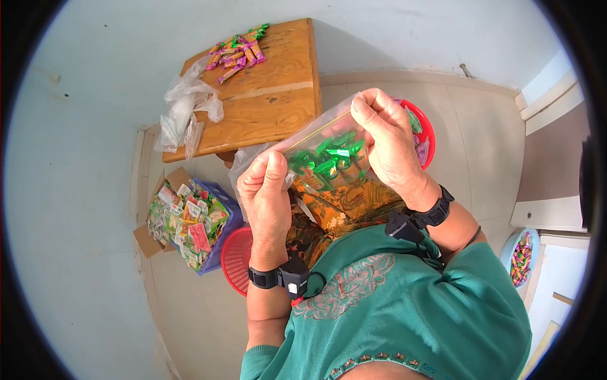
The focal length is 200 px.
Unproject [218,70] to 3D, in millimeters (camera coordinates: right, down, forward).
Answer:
(-295, -420, 575)

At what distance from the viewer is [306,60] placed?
484 mm

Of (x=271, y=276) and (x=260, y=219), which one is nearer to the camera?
(x=260, y=219)

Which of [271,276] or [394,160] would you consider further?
[271,276]

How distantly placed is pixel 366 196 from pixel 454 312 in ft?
1.043

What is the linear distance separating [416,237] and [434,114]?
0.940 metres

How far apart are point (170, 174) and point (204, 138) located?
693 mm

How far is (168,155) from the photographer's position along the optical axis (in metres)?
0.581

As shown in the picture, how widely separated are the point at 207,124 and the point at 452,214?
0.649 metres

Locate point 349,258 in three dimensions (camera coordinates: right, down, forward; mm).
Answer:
(92, 135, 336)

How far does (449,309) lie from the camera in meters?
0.120

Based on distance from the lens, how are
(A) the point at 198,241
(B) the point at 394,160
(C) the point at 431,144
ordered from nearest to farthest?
(B) the point at 394,160, (C) the point at 431,144, (A) the point at 198,241

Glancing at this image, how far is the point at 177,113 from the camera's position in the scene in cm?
53.5

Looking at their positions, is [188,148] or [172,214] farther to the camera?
[172,214]

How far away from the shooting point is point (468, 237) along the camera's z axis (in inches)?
8.40

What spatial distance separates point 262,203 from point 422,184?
0.192 m

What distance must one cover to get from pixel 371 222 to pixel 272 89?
43.6cm

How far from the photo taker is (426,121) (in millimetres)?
685

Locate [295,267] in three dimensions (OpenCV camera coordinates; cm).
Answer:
(-0.5, 11.2, 25.1)

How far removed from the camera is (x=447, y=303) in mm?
130

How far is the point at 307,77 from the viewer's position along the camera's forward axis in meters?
0.478

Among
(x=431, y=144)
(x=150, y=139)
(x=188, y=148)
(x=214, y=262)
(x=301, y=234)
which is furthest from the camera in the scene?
(x=150, y=139)

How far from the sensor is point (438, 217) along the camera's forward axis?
0.217m
